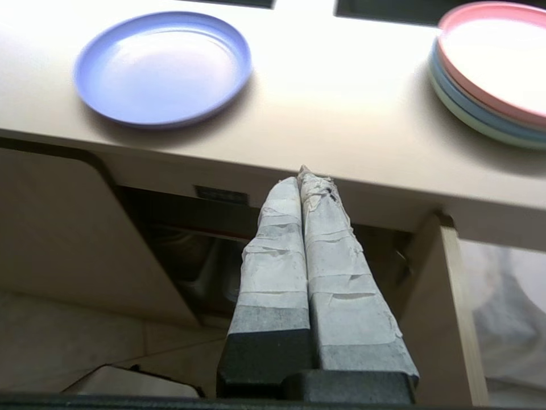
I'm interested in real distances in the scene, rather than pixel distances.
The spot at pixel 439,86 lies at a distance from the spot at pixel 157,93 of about 299 mm.
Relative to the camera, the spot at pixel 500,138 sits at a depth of 357 mm.
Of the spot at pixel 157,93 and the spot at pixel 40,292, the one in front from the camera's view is the spot at pixel 157,93.
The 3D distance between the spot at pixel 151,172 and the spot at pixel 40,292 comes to 936 mm.
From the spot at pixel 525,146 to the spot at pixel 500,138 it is 24 mm.
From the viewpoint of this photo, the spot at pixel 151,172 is 415 mm away.
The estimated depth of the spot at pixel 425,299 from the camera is 393 mm.
